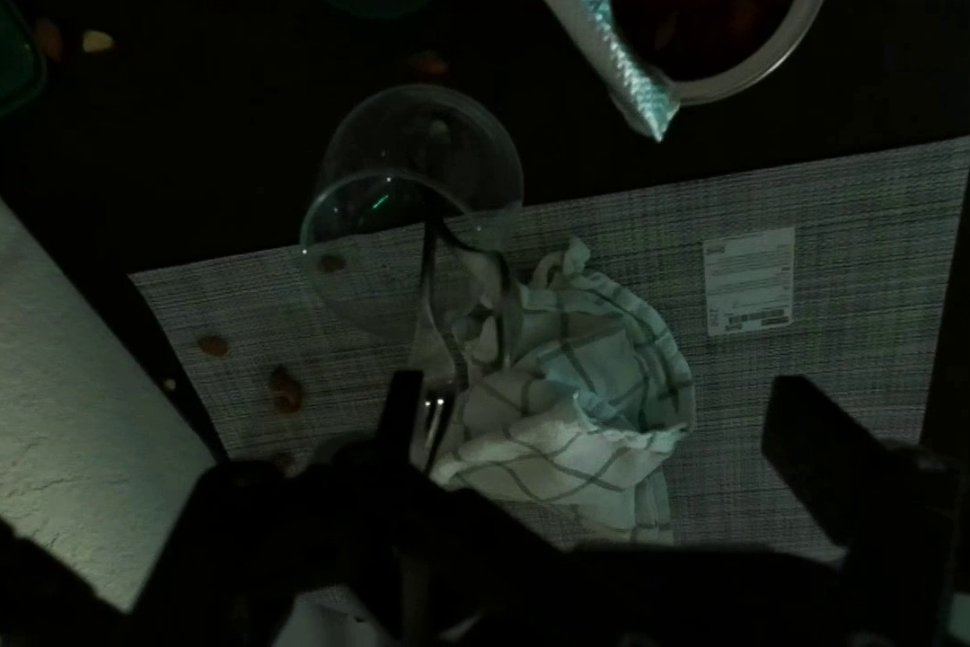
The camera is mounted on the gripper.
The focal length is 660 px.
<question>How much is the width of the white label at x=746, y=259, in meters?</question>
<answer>0.044</answer>
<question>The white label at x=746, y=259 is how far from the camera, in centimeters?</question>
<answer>34.4</answer>
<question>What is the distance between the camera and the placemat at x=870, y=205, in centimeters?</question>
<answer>32.2</answer>
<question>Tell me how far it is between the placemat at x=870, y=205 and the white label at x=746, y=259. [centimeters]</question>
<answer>6.1</answer>
